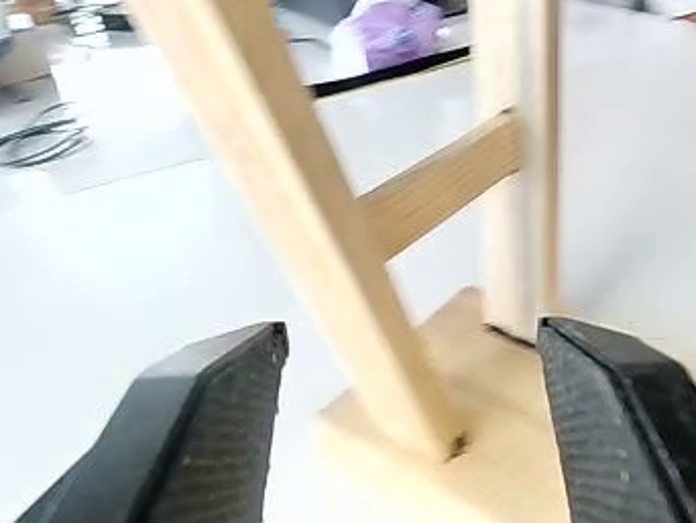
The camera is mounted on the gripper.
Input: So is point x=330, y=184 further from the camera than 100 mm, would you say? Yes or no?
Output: yes
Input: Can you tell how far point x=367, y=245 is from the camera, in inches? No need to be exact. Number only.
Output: 8
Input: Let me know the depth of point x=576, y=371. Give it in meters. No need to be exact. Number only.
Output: 0.08
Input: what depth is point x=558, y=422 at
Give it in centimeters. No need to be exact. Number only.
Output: 9
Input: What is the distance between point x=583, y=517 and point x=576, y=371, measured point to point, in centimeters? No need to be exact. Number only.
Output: 2
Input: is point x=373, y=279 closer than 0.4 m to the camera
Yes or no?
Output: yes
